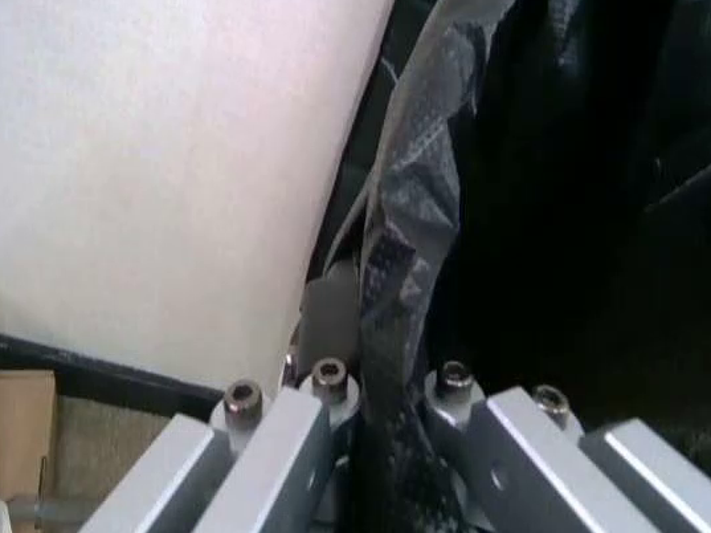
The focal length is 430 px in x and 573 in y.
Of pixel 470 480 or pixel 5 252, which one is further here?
pixel 5 252

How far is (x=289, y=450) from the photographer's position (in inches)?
2.85

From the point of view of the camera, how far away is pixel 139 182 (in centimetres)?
34.6

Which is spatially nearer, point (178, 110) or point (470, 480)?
point (470, 480)

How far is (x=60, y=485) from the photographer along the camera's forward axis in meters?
0.410

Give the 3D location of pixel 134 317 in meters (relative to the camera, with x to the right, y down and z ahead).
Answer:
(-0.222, 0.039, 0.417)

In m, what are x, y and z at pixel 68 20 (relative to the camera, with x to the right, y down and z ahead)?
(-0.193, -0.124, 0.275)

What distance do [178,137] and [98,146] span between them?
6.2 centimetres

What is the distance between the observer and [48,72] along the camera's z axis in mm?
290

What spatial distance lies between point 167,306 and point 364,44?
266 mm

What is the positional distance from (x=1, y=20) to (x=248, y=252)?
0.217 meters

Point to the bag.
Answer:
(391,253)

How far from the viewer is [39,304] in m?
0.393

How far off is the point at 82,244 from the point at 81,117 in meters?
0.098

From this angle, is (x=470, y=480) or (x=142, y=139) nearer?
(x=470, y=480)

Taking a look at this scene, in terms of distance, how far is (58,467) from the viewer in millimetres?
418

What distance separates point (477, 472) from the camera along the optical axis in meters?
0.086

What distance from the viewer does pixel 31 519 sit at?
0.330 metres
